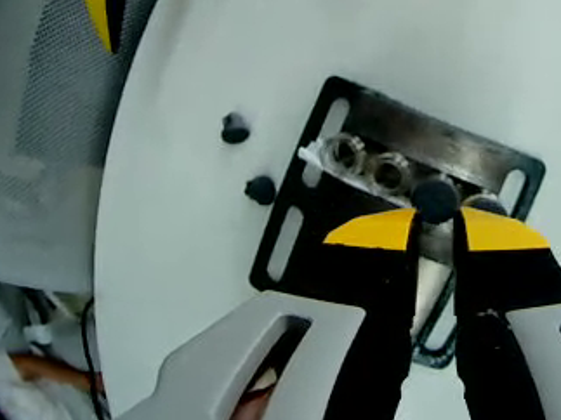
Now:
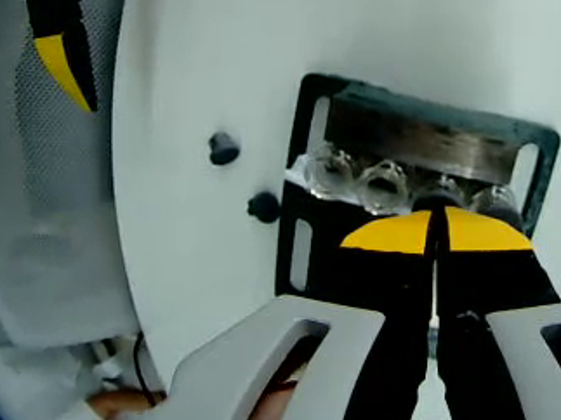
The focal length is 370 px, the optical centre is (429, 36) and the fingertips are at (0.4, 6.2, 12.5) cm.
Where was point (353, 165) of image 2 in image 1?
[364, 153]
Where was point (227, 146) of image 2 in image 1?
[239, 126]
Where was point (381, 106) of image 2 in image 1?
[397, 107]
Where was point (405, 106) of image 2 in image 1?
[417, 113]
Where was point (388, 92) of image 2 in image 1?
[400, 104]
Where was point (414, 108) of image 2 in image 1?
[425, 116]
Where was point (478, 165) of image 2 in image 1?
[474, 170]
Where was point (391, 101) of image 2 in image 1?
[405, 108]
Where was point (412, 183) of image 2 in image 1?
[414, 175]
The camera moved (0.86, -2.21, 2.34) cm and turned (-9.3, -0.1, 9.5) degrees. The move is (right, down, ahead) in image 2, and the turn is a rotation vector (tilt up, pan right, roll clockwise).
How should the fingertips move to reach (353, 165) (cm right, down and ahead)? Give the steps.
In image 1: (364, 153)
Lens distortion: small
Without the rotation = (364, 153) rotated by (9.3, 0.1, -9.5) degrees = (382, 98)
Parallax in y = 98 - 165 = -67 px
Pixels from centre = 98 - 36 = 62 px
Depth = (focal length * move down - pixels from centre * move ahead) / parallax = (370 * (-2.21) - 62 * 2.34) / (-67) = (-817.7 - 145.08) / (-67) = -962.78 / (-67) = 14.4 cm
Right of the camera: about -3.2 cm
Down from the camera: about 5.3 cm
From the fingertips = (right, down, depth) - fingertips = (-3.2, 5.3, 14.4) - (0.4, 6.2, 12.5) = (-3.6, -0.9, 1.9) cm
Is that point where the fingertips would close? no
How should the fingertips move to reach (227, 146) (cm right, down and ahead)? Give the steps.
In image 1: (239, 126)
Lens distortion: large, but it mostly cancels out here
Without the rotation = (239, 126) rotated by (9.3, 0.1, -9.5) degrees = (258, 93)
Parallax in y = 93 - 146 = -53 px
Pixels from centre = 93 - 36 = 57 px
Depth = (focal length * move down - pixels from centre * move ahead) / parallax = (370 * (-2.21) - 57 * 2.34) / (-53) = (-817.7 - 133.38) / (-53) = -951.08 / (-53) = 17.9 cm
Right of the camera: about -11.4 cm
Down from the camera: about 6.1 cm
From the fingertips = (right, down, depth) - fingertips = (-11.4, 6.1, 17.9) - (0.4, 6.2, 12.5) = (-11.8, -0.1, 5.4) cm
Is that point where the fingertips would close? no
